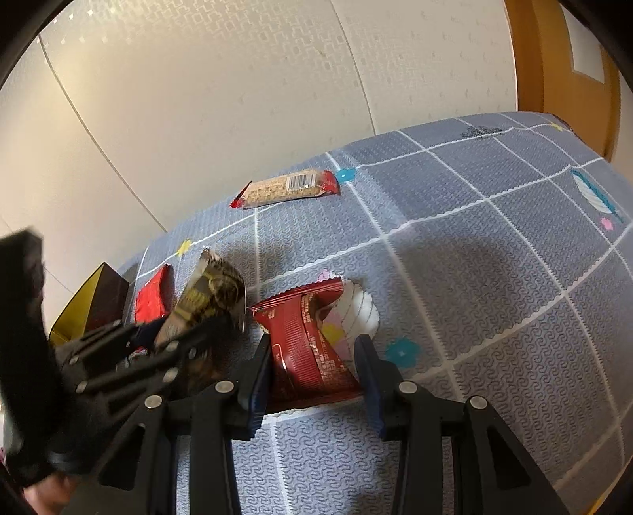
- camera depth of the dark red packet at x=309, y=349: 9cm
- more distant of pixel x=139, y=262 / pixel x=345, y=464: Pixel x=139, y=262
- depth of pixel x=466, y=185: 18cm
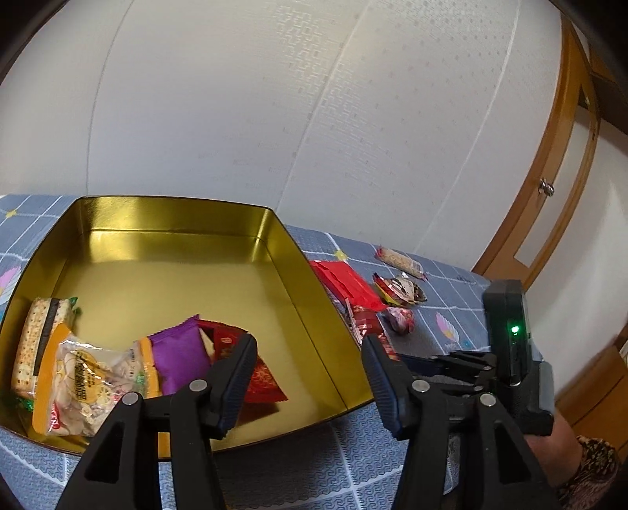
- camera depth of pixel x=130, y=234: 24cm
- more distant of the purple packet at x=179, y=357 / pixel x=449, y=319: Pixel x=449, y=319
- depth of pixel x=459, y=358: 19cm
